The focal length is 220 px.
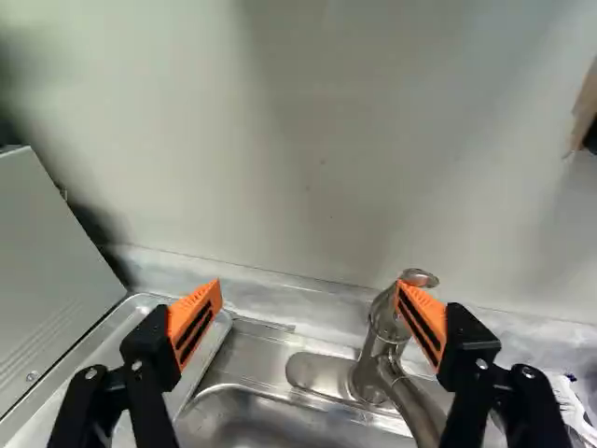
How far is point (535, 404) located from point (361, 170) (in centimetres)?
23.2

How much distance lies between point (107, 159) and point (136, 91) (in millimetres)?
137

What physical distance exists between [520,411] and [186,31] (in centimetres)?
38.4

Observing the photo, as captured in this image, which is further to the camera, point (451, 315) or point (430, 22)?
point (430, 22)

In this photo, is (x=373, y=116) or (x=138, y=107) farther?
(x=138, y=107)

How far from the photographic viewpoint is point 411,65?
7.83 inches

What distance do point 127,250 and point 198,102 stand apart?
36.1 cm

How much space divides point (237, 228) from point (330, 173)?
180 millimetres

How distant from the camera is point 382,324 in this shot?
23.5 centimetres

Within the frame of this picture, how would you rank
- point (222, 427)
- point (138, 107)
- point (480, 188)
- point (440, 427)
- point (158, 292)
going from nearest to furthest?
point (440, 427), point (480, 188), point (138, 107), point (222, 427), point (158, 292)

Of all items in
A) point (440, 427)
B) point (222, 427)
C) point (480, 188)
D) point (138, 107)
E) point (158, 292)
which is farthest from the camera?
point (158, 292)

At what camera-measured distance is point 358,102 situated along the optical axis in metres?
0.225

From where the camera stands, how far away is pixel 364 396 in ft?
1.010

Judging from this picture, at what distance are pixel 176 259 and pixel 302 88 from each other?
37.9cm

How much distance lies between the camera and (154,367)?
0.105m

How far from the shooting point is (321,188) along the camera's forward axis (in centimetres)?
28.9

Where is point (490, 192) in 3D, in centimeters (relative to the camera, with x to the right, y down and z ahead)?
(20.4, -4.5, 24.4)

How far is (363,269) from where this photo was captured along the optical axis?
1.154 feet

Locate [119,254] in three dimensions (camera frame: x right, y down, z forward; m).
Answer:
(-0.386, 0.044, 0.451)

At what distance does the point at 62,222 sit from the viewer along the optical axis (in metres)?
0.319

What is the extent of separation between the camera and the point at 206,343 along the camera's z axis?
38.8 cm

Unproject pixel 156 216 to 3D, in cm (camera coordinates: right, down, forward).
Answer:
(-26.7, -3.0, 39.0)

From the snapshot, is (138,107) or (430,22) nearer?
(430,22)
